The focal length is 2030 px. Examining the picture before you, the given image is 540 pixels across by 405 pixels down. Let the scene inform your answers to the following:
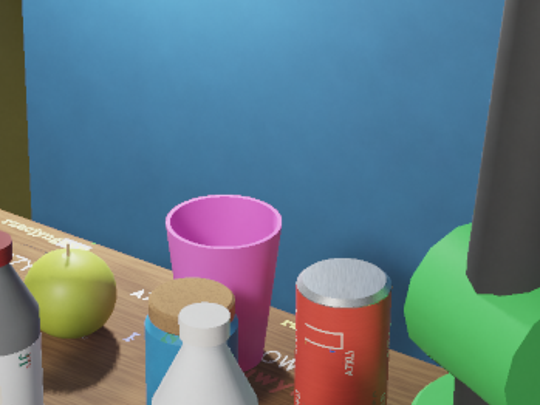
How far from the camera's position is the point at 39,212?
2032mm

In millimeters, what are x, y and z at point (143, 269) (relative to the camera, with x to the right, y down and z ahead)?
(-103, 55, 1666)

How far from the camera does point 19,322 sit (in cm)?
134.7

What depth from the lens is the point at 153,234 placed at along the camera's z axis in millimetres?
1950

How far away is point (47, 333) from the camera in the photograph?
1556mm

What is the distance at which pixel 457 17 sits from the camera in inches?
64.99

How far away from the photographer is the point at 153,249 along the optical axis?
1.96 meters

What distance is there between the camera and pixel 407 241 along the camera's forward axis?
1771 mm

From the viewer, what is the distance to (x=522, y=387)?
1.32 m

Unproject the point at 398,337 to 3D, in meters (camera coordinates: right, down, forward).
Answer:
(0.115, 0.121, 1.819)

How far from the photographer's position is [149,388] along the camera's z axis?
4.727ft
